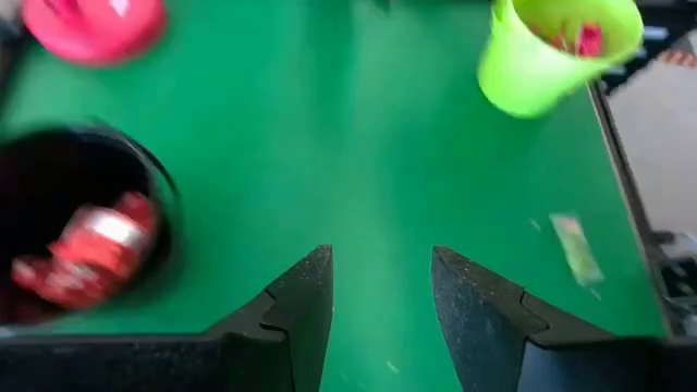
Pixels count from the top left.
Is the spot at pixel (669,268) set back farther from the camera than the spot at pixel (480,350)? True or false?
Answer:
True.
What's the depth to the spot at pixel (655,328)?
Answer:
The spot at pixel (655,328) sits about 36.6 centimetres away.
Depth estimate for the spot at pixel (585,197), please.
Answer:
Its depth is about 41.7 centimetres.
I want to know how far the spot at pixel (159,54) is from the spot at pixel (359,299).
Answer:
Just about 37.6 centimetres.
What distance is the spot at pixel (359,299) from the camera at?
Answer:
34.6 centimetres, roughly.
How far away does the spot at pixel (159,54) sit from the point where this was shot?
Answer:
Depth: 42.8 centimetres.
